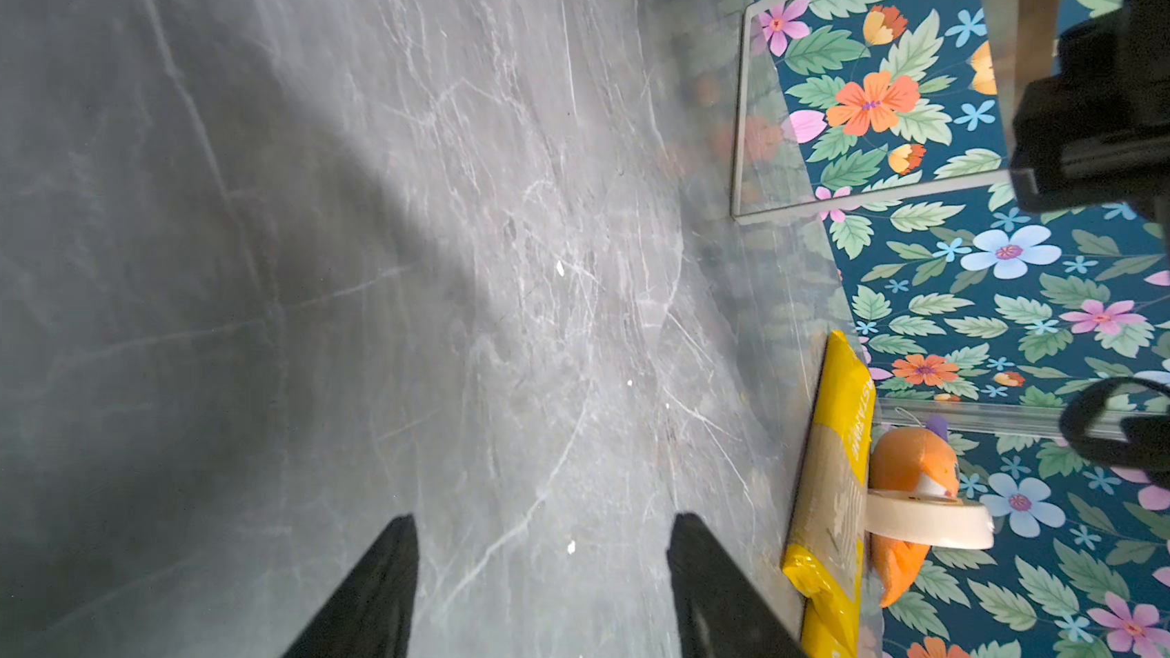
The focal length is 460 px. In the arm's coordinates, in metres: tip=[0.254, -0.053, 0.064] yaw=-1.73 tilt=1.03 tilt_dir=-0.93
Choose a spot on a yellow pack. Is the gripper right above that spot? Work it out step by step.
Yellow pack: at (826, 538)
Going straight down, the gripper lands at: (392, 499)
Error right in the image ≈ 0.382 m
Error up in the image ≈ -0.092 m
Image right, in the arm's axes = (cos(yaw), sin(yaw)) = (cos(-1.73), sin(-1.73)) = (-0.159, -0.987)
Image up, in the arm's axes = (-sin(yaw), cos(yaw)) = (0.987, -0.159)
Move = error right × image right + error up × image up = 0.382 × (-0.159, -0.987) + (-0.092) × (0.987, -0.159) = (-0.152, -0.362) m
Target = tip + move = (0.254, -0.053) + (-0.152, -0.362) = (0.102, -0.415) m
Distance to move = √((-0.152)² + (-0.362)²) = 0.393 m
Lined up (within 0.02 m)? 0.393 ≥ 0.02, so no
